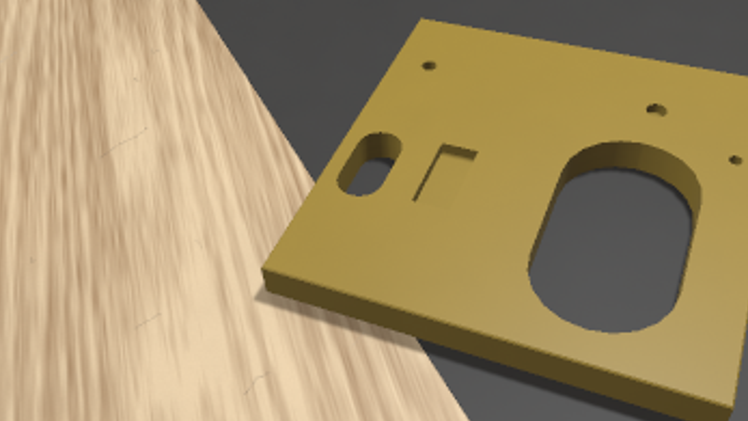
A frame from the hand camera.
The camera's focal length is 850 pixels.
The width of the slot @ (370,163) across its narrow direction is 0.015 m.
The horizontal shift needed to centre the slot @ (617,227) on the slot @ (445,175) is 0.053 m.
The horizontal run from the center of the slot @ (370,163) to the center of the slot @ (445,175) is 0.024 m.
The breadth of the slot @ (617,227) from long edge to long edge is 0.041 m.
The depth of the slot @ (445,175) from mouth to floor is 0.004 m.
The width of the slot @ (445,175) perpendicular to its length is 0.012 m.
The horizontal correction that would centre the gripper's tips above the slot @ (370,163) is 0.151 m.
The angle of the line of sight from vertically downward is 44°.
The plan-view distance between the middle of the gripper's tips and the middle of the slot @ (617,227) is 0.137 m.
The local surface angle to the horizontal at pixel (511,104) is 0°.
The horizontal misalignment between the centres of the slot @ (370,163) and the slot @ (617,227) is 0.077 m.
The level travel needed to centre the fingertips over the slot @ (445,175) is 0.145 m.
